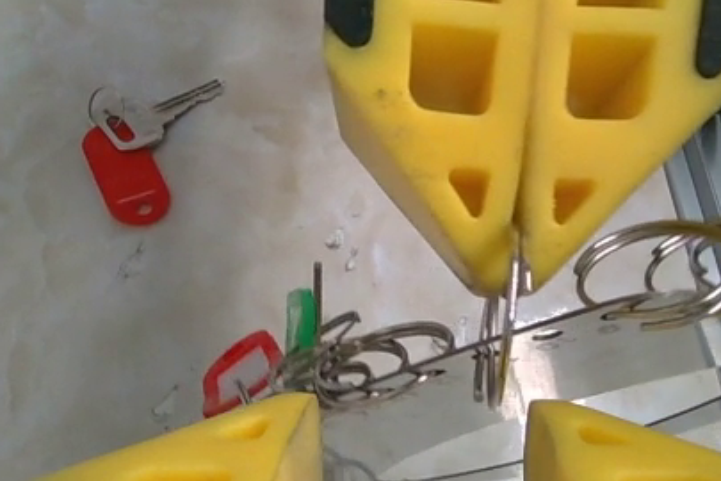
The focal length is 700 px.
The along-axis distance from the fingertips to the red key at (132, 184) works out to 161 mm.
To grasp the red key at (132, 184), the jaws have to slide left.
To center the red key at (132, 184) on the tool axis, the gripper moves 108 mm left and 44 mm down.
